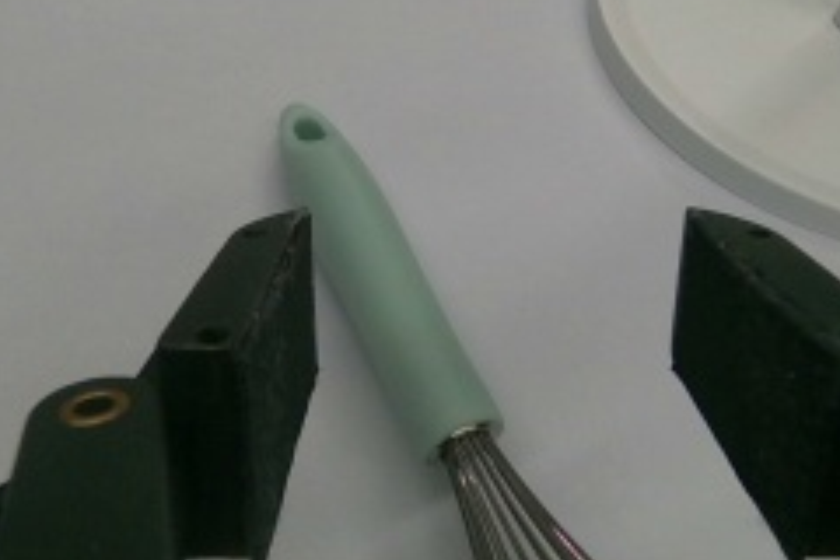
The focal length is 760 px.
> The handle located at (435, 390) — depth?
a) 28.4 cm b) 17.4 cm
b
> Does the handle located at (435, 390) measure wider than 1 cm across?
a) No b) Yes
b
